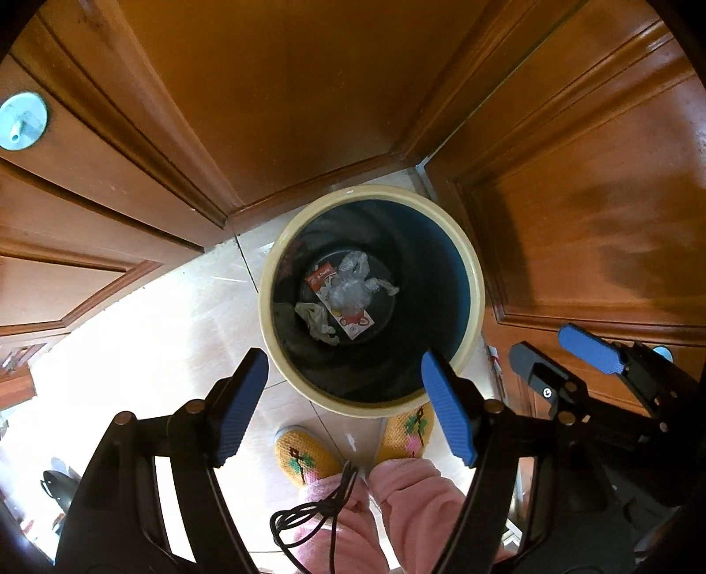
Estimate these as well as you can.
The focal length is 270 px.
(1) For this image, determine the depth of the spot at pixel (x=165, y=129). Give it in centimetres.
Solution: 11.6 centimetres
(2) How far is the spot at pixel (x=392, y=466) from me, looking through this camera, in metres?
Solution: 0.416 metres
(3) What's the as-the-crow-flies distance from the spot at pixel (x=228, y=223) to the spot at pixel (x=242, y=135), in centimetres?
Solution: 20.2 centimetres
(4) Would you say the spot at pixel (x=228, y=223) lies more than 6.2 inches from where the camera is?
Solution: Yes
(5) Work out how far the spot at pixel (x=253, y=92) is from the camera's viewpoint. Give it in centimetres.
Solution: 13.1 centimetres
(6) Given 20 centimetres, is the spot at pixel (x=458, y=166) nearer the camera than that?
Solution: No
